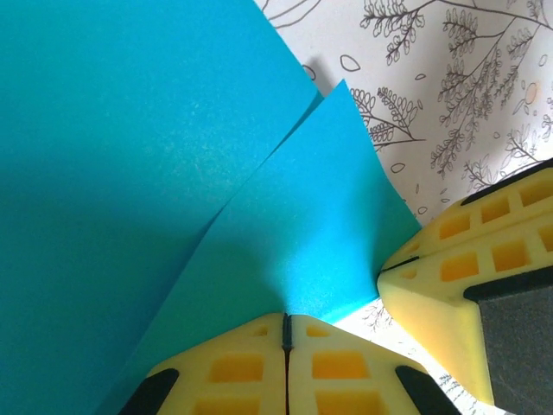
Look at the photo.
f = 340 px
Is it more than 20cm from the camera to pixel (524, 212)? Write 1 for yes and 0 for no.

0

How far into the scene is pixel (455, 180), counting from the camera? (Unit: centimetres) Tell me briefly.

In this image, the depth of pixel (455, 180) is roughly 12.6cm.

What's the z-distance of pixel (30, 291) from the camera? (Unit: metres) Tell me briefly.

Along the camera's viewing axis, pixel (30, 291) is 0.057m out.

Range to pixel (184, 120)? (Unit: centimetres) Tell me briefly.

In this image, the depth of pixel (184, 120) is roughly 6.5cm.

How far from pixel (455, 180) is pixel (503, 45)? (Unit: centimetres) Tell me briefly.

The segment joining pixel (503, 45) and pixel (455, 180) has a length of 5.1cm.

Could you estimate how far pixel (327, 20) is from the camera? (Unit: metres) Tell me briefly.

Pixel (327, 20) has a depth from the camera of 0.077m.

